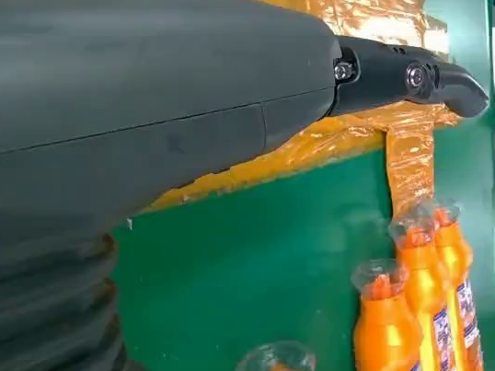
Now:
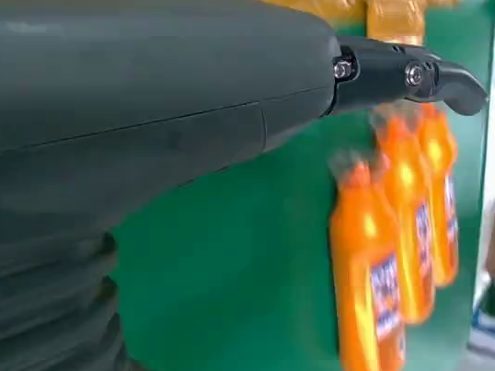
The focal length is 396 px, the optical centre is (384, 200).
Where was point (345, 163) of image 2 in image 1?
[367, 275]
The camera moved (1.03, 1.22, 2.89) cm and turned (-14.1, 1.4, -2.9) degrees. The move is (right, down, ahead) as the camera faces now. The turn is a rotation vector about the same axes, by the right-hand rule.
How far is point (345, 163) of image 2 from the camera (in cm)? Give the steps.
In image 1: (367, 275)
Lens distortion: small
With the camera's turn undone = (367, 275) rotated by (14.1, -1.4, 2.9) degrees = (356, 176)
Parallax in y = 176 - 163 = 13 px
Pixels from centre = 176 - 200 = -24 px
Depth = (focal length · move down - pixels from centre · move ahead) / parallax = (396 · 1.22 - (-24) · 2.89) / 13 = (483.12 - (-69.36)) / 13 = 552.48 / 13 = 42.5 cm
